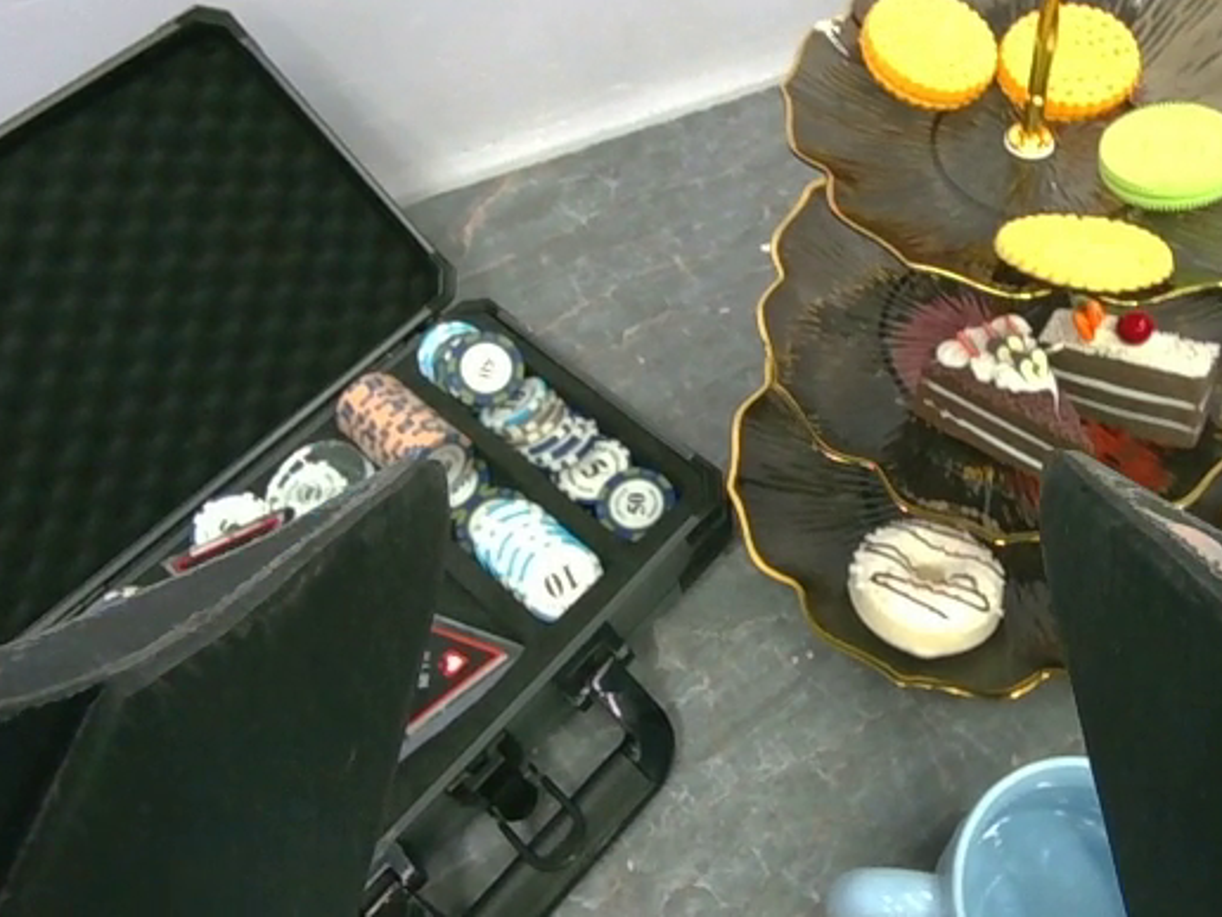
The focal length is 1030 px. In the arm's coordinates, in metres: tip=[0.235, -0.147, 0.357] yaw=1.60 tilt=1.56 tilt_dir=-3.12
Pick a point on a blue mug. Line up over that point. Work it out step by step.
Blue mug: at (1026, 868)
Spot straight below the gripper: below the picture
Offset right in the picture ≈ 0.067 m
Offset up in the picture ≈ 0.012 m
Picture right, in the arm's axes = (cos(yaw), sin(yaw)) = (cos(1.60), sin(1.60)) = (-0.029, 1.000)
Picture up, in the arm's axes = (-sin(yaw), cos(yaw)) = (-1.000, -0.029)
Move = offset right · picture right + offset up · picture up = 0.067 · (-0.029, 1.000) + 0.012 · (-1.000, -0.029) = (-0.014, 0.067) m
Goal = tip + move = (0.235, -0.147) + (-0.014, 0.067) = (0.221, -0.080) m
Distance to move = √((-0.014)² + 0.067²) = 0.068 m
Lined up before the move (within 0.02 m)? 0.068 ≥ 0.02, so no
